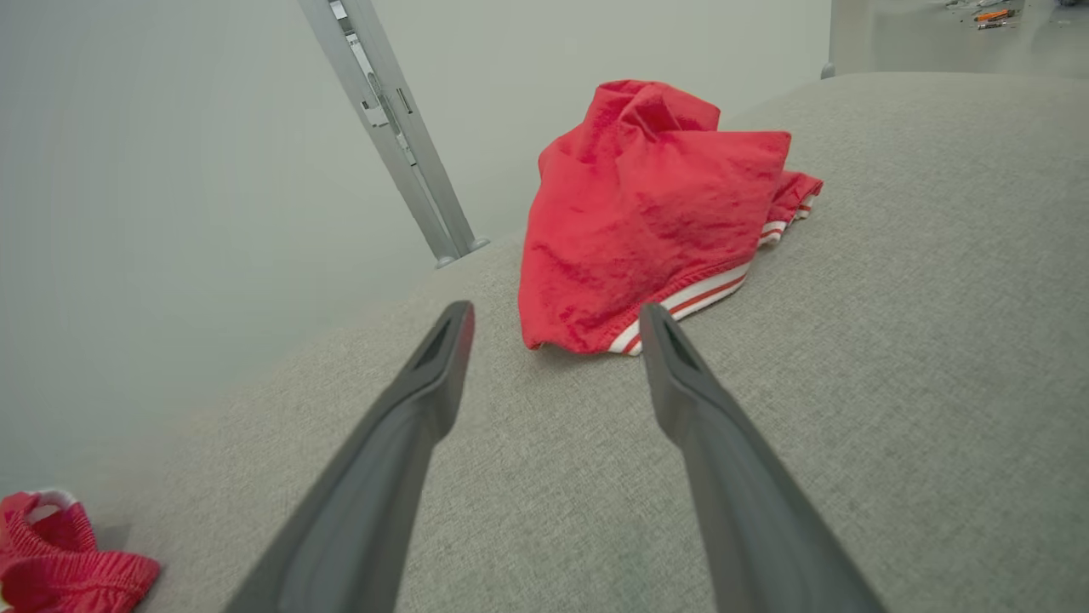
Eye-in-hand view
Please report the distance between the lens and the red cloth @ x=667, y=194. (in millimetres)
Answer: 232 mm, roughly.
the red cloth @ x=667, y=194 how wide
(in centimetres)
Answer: My estimate is 17.7 cm.
